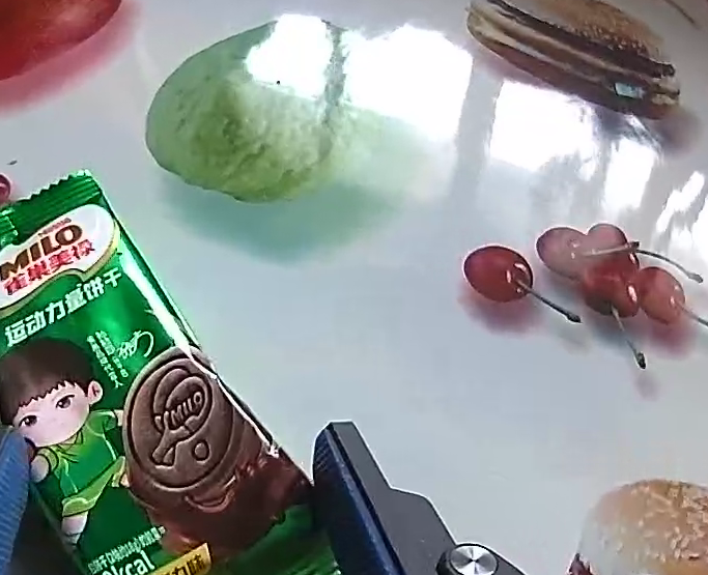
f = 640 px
(1) Could you work out the distance between the point at (31, 92) and the point at (490, 276)? I need it in centimeters. Leave out the unit.
Solution: 15.9
(2) Please give distance of the point at (166, 507) from the green pack at (138, 450). I need it in centimeters. Leave out the unit.
Solution: 1.3
(3) Which is nearer in depth, the green pack at (138, 450) or the point at (357, 82)?
Solution: green pack at (138, 450)
(4) Please tell me the depth of the point at (172, 156) as seen from the camera. I need it in centimeters. Leave out the unit.
Solution: 17.8
(5) Work out which of the point at (166, 507) and the point at (52, 132) is closer to the camera.
Solution: point at (166, 507)
(6) What's the depth to the point at (614, 190)? I need it in centimeters. Leave out the unit.
Solution: 19.1
(7) How far away does the point at (31, 92) sit from the point where this was shot? I need it in centimeters. Leave out the unit.
Solution: 19.0
(8) I need the actual distance from the point at (172, 156) to the point at (357, 82), not the on-screen one. I need it in centimeters. Leave out the unit.
Solution: 6.7
